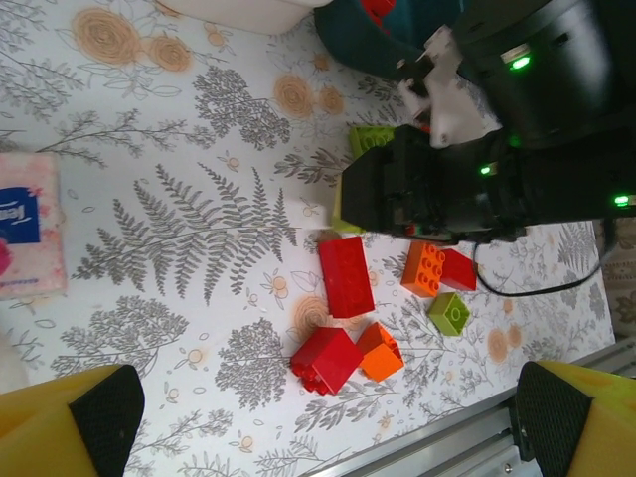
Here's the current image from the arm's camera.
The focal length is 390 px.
> If the camera photo were rotated 180 degrees, which side of the red lego at x=350, y=297 would the green brick at x=449, y=313 appear on: right or left?
[1] right [2] left
2
> To put the orange lego at x=424, y=262 at the image centre by turning the camera, should the camera turn left or right?
[1] right [2] left
1
> Shifting the red lego at x=350, y=297 which way, left or right in the camera view, would widen the horizontal gap between it and the green brick at x=449, y=313?
[1] right [2] left
2
